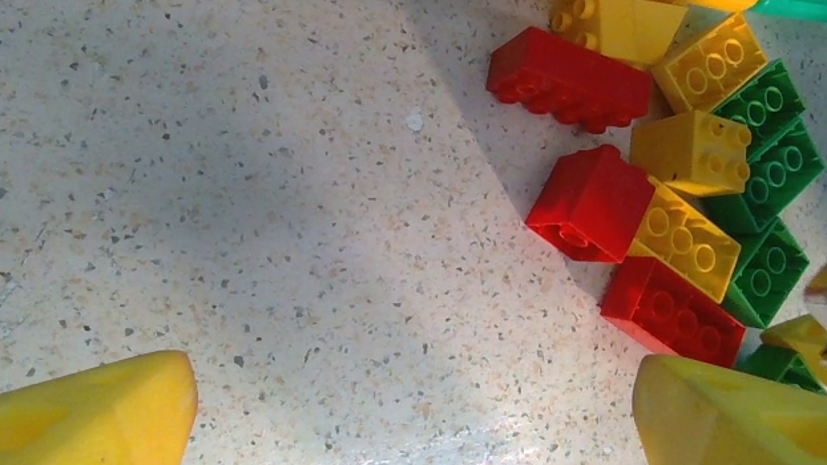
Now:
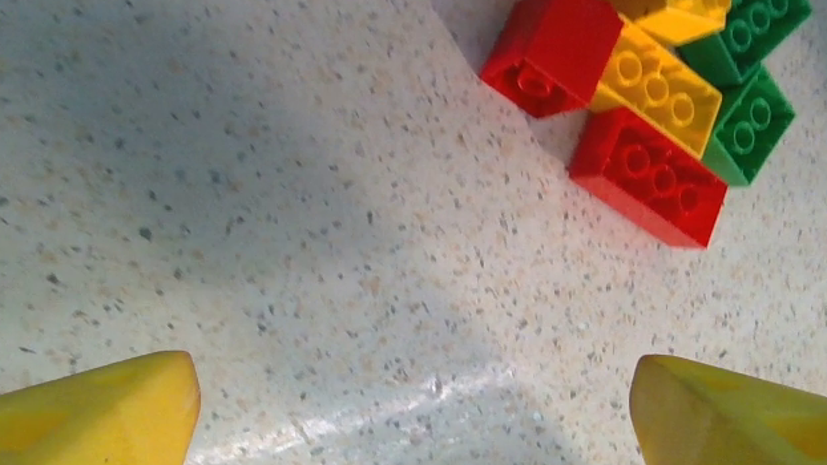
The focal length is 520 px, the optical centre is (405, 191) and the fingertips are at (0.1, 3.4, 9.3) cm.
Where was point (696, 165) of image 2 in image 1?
[716, 309]
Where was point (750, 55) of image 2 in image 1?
[767, 206]
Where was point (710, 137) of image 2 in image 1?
[730, 283]
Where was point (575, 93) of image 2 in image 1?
[610, 253]
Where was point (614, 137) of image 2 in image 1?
[643, 285]
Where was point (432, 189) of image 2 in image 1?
[480, 323]
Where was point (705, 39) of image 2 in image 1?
[726, 195]
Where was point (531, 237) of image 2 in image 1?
[564, 366]
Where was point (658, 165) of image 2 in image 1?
[682, 309]
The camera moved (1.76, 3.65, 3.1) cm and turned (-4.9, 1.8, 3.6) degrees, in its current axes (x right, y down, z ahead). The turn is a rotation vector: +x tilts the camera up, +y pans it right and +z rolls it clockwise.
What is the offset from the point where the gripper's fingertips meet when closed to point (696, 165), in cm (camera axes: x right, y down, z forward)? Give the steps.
Same point in image 1: (716, 309)
Lens distortion: small
Without the rotation = (716, 309) rotated by (4.9, -1.8, -3.6) degrees = (695, 243)
Shift in y = 243 - 165 = 78 px
Pixels from centre = 243 - 191 = 52 px
Depth = (focal length · move down - pixels from centre · move ahead) / shift = (520 · 3.65 - 52 · 3.1) / 78 = (1898 - 161.2) / 78 = 1736.8 / 78 = 22.3 cm
Right of the camera = (x - centre x) · depth / focal length = (696 - 405) · 22.3 / 520 = 12.5 cm
Down from the camera = (y - centre y) · depth / focal length = (165 - 191) · 22.3 / 520 = -1.1 cm
From the fingertips = (right, down, depth) - fingertips = (12.5, -1.1, 22.3) - (0.1, 3.4, 9.3) = (12.4, -4.5, 13.0) cm
Between the fingers? no
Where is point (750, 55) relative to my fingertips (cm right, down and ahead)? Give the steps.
Same point in image 1: (767, 206)
Lens distortion: small
Without the rotation = (767, 206) rotated by (4.9, -1.8, -3.6) degrees = (743, 140)
Shift in y = 140 - 55 = 85 px
Pixels from centre = 140 - 191 = -51 px
Depth = (focal length · move down - pixels from centre · move ahead) / shift = (520 · 3.65 - (-51) · 3.1) / 85 = (1898 - (-158.1)) / 85 = 2056.1 / 85 = 24.2 cm
Right of the camera ≈ 16.3 cm
Down from the camera ≈ -6.5 cm
From the fingertips = (right, down, depth) - fingertips = (16.3, -6.5, 24.2) - (0.1, 3.4, 9.3) = (16.2, -9.9, 14.9) cm
Between the fingers? no
